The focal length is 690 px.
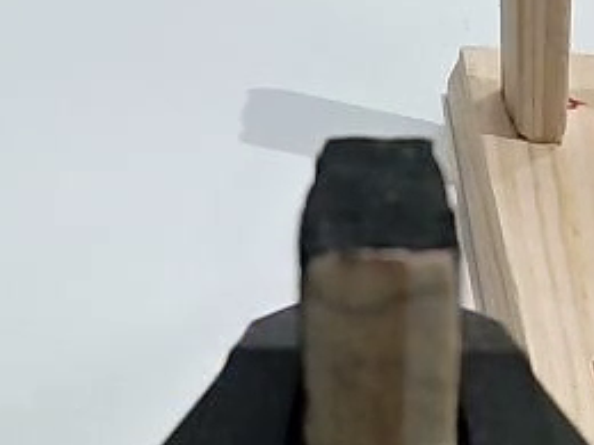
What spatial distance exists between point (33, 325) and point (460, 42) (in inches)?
9.94

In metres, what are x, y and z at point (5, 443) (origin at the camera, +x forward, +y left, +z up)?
(0.197, 0.080, -0.062)

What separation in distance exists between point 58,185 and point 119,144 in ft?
0.104

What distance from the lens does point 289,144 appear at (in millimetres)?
300

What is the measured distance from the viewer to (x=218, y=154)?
0.293 m

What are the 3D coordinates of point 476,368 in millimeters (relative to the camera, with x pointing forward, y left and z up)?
(70, -19, -15)

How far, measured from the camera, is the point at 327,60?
0.348 metres

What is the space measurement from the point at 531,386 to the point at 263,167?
22.6 cm

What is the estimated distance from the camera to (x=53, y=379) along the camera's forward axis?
8.37 inches

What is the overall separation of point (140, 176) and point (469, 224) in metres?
0.129

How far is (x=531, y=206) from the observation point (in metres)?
0.234

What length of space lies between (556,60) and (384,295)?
208 millimetres

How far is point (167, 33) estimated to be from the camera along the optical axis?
0.360 metres

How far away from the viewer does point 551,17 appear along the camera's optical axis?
22.6 cm

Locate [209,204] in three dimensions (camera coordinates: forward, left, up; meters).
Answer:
(0.272, 0.033, 0.006)

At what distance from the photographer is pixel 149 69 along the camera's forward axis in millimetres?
336

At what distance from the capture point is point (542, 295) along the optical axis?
0.204m

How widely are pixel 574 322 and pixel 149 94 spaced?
0.210m
